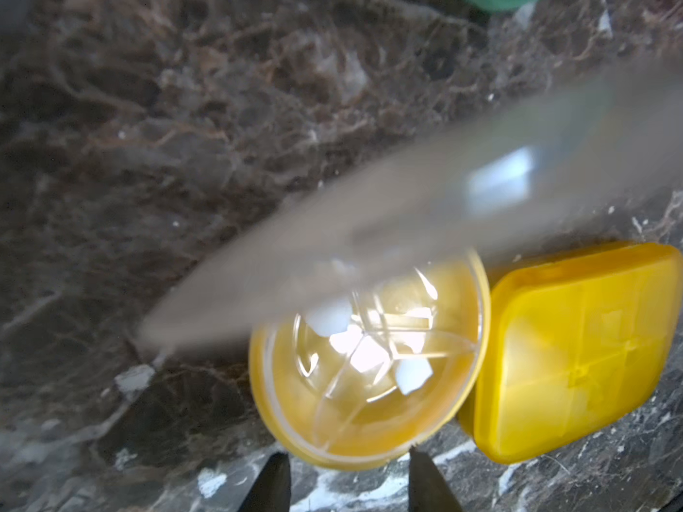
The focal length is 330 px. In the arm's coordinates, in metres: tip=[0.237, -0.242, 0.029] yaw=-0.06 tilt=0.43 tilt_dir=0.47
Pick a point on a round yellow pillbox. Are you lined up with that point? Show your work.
Round yellow pillbox: pixel (366, 390)
Going straight down, the gripper lands at: (327, 429)
Error right in the picture ~ 0.009 m
Error up in the picture ~ 0.019 m
Picture right, in the arm's axes = (cos(yaw), sin(yaw)) = (cos(-0.06), sin(-0.06)) = (0.998, -0.060)
Picture up, in the arm's axes = (-sin(yaw), cos(yaw)) = (0.060, 0.998)
Move = error right * picture right + error up * picture up = 0.009 * (0.998, -0.060) + 0.019 * (0.060, 0.998) = (0.010, 0.018) m
Goal = tip + move = (0.237, -0.242) + (0.010, 0.018) = (0.247, -0.224) m
Distance to move = sqrt(0.010**2 + 0.018**2) = 0.021 m
Lined up (within 0.02 m)? 0.021 >= 0.02, so no
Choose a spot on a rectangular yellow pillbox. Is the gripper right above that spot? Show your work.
Rectangular yellow pillbox: pixel (577, 349)
Going straight down, the gripper lands at: (327, 429)
Error right in the picture ~ 0.085 m
Error up in the picture ~ 0.024 m
Picture right, in the arm's axes = (cos(yaw), sin(yaw)) = (cos(-0.06), sin(-0.06)) = (0.998, -0.060)
Picture up, in the arm's axes = (-sin(yaw), cos(yaw)) = (0.060, 0.998)
Move = error right * picture right + error up * picture up = 0.085 * (0.998, -0.060) + 0.024 * (0.060, 0.998) = (0.086, 0.019) m
Goal = tip + move = (0.237, -0.242) + (0.086, 0.019) = (0.323, -0.223) m
Distance to move = sqrt(0.086**2 + 0.019**2) = 0.088 m
Lined up (within 0.02 m)? 0.088 >= 0.02, so no
